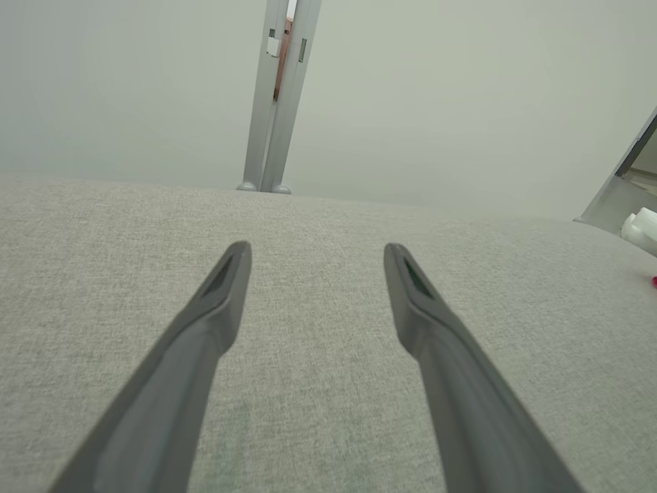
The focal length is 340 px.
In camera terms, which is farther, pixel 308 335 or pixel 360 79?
pixel 360 79

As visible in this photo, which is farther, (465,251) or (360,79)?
(360,79)

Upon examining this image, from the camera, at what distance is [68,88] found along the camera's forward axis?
45.3cm

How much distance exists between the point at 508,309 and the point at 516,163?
2.304 ft

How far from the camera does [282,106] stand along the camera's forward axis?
1.884 ft

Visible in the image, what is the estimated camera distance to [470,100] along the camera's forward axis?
2.250 feet

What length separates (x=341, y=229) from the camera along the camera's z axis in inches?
11.71

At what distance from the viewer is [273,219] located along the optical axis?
0.285 m

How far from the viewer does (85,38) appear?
1.399 ft

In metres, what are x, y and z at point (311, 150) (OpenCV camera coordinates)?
(-0.032, -0.186, 0.640)

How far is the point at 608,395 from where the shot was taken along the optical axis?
0.687 ft

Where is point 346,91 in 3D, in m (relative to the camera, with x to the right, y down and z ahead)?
(0.033, -0.280, 0.594)

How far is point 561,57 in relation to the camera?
0.692 m

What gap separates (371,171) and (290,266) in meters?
0.525

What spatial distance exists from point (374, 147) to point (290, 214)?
1.428ft

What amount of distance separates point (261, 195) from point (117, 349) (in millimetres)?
206

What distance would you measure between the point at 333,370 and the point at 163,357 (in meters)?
0.119

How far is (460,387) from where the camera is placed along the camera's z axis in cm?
6.5

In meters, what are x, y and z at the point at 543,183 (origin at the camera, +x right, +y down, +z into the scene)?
(0.568, -0.167, 0.903)

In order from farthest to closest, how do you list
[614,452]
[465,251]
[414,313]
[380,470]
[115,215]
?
[465,251] > [115,215] > [614,452] > [380,470] > [414,313]

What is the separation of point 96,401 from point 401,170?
695 mm

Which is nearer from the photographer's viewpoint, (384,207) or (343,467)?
(343,467)

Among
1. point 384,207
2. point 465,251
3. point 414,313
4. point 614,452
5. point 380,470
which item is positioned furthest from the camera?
point 384,207
